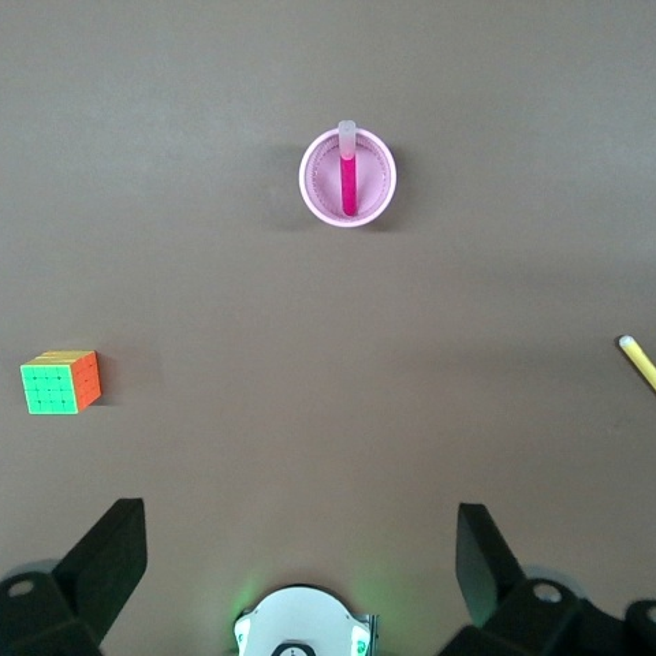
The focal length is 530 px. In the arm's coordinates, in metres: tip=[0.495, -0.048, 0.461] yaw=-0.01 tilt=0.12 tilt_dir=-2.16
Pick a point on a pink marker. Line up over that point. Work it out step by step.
Pink marker: at (347, 126)
Going straight down, the gripper lands at: (352, 311)
Offset right in the picture ≈ 0.001 m
Offset up in the picture ≈ 0.182 m
Picture right, in the arm's axes = (cos(yaw), sin(yaw)) = (cos(-0.01), sin(-0.01)) = (1.000, -0.010)
Picture up, in the arm's axes = (-sin(yaw), cos(yaw)) = (0.010, 1.000)
Move = offset right × picture right + offset up × picture up = 0.001 × (1.000, -0.010) + 0.182 × (0.010, 1.000) = (0.003, 0.182) m
Goal = tip + move = (0.495, -0.048) + (0.003, 0.182) = (0.498, 0.134) m
Distance to move = √(0.003² + 0.182²) = 0.182 m
Already lined up (within 0.02 m)? 0.182 ≥ 0.02, so no
